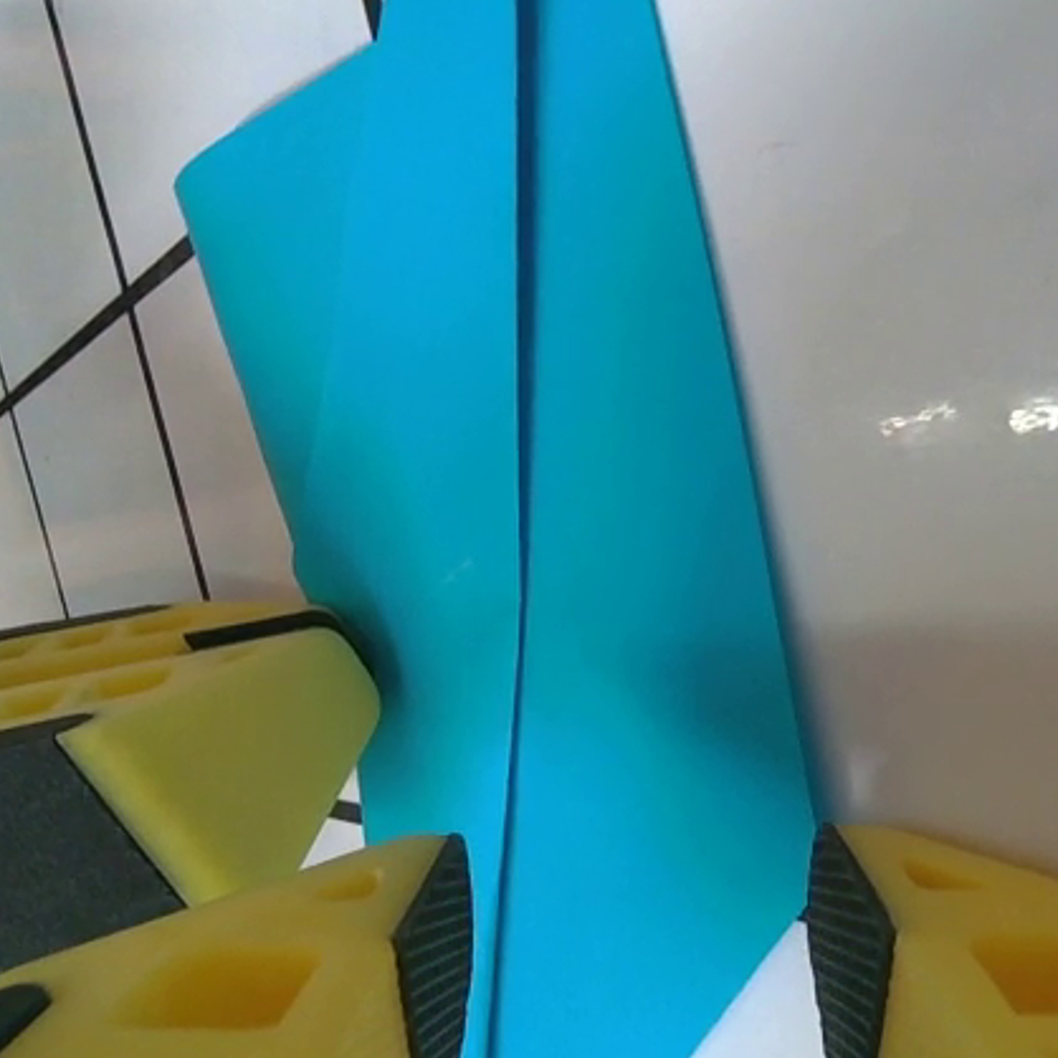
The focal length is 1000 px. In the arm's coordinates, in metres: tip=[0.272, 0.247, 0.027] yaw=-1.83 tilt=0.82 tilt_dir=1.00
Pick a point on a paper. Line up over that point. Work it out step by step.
Paper: pixel (547, 530)
Going straight down, the gripper lands at: (743, 819)
Error right in the picture ≈ -0.028 m
Error up in the picture ≈ 0.026 m
Picture right, in the arm's axes = (cos(yaw), sin(yaw)) = (cos(-1.83), sin(-1.83)) = (-0.256, -0.967)
Picture up, in the arm's axes = (-sin(yaw), cos(yaw)) = (0.967, -0.256)
Move = error right × picture right + error up × picture up = -0.028 × (-0.256, -0.967) + 0.026 × (0.967, -0.256) = (0.032, 0.020) m
Target = tip + move = (0.272, 0.247) + (0.032, 0.020) = (0.304, 0.267) m
Length of the move = √(0.032² + 0.020²) = 0.038 m
Lined up to begin with (within 0.02 m)? 0.038 ≥ 0.02, so no
